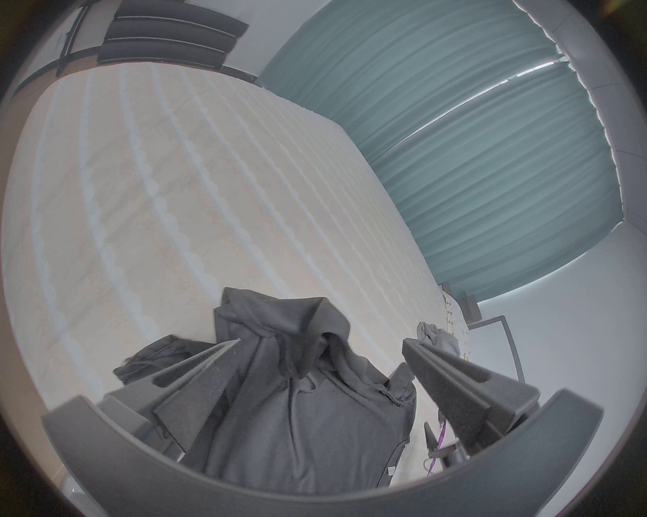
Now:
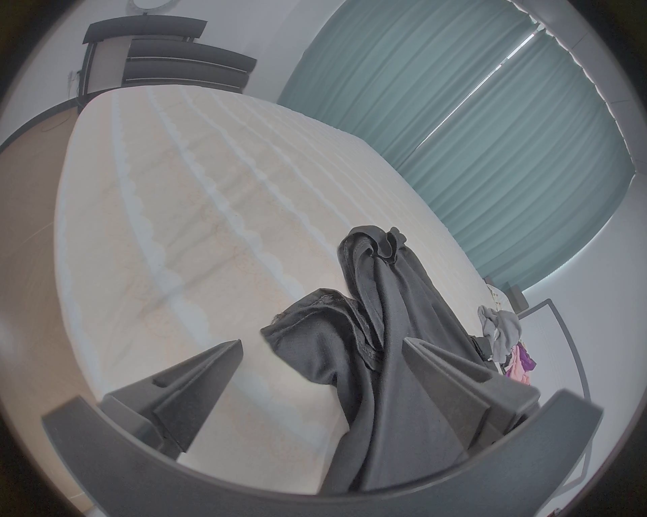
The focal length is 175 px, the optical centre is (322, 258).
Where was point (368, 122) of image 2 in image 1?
[353, 108]
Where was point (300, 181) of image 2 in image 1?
[201, 189]
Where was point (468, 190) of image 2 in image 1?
[441, 196]
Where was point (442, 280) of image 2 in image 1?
[374, 300]
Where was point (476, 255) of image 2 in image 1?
[437, 261]
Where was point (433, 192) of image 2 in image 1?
[406, 191]
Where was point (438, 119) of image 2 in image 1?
[427, 119]
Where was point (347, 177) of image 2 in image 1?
[281, 175]
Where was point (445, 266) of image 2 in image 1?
[388, 280]
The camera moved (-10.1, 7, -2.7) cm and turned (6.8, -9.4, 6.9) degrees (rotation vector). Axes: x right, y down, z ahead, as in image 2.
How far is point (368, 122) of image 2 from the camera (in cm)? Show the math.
Same point in image 1: (353, 108)
Lens distortion: too large to triangulate
Estimated depth ≈ 131.0 cm
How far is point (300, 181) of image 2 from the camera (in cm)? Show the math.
Same point in image 1: (201, 189)
Lens distortion: too large to triangulate
Estimated depth ≈ 25.5 cm
